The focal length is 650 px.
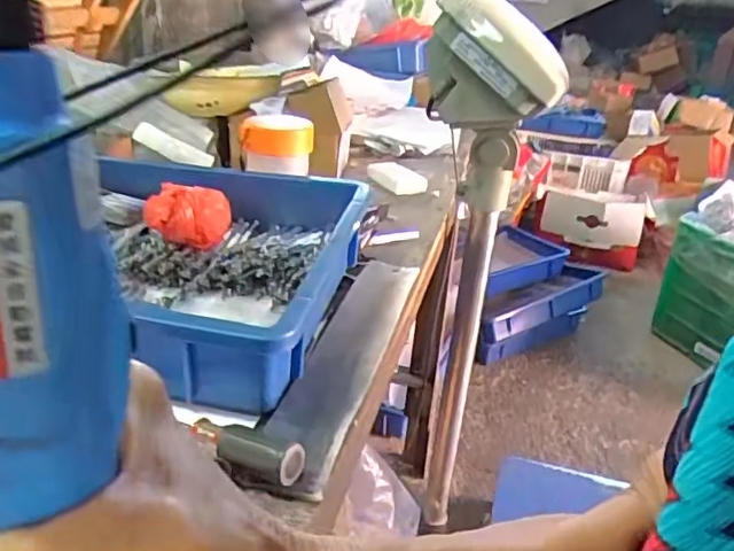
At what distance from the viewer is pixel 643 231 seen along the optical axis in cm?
258.6

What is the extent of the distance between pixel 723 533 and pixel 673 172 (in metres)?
2.773

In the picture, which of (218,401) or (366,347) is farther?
(366,347)

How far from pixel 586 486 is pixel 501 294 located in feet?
2.847

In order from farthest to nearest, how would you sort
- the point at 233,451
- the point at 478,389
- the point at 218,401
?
the point at 478,389 → the point at 218,401 → the point at 233,451

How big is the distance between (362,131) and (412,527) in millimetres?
791

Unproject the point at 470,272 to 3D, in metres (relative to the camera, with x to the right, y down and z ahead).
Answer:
(0.151, -0.004, 0.939)

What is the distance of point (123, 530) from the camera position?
12.2 cm

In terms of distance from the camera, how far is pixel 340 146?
1040 millimetres

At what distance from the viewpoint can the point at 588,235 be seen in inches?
98.89

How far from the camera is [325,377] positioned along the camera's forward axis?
47.5 centimetres

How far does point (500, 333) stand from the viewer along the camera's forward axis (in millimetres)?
1781

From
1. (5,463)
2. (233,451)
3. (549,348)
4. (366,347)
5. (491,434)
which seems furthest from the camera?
(549,348)

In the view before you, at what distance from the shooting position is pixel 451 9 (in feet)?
2.178

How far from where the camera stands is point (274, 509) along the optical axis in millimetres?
366

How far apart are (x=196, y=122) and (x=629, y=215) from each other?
201.7cm

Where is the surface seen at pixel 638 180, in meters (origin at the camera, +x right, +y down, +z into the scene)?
(1.126, -0.393, 2.683)

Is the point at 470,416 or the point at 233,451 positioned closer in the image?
the point at 233,451

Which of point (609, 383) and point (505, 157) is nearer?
point (505, 157)

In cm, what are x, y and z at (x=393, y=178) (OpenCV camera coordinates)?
(4.0, -14.4, 95.9)

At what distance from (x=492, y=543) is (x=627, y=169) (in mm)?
2707

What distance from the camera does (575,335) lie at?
2076 millimetres

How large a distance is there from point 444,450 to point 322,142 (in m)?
0.530
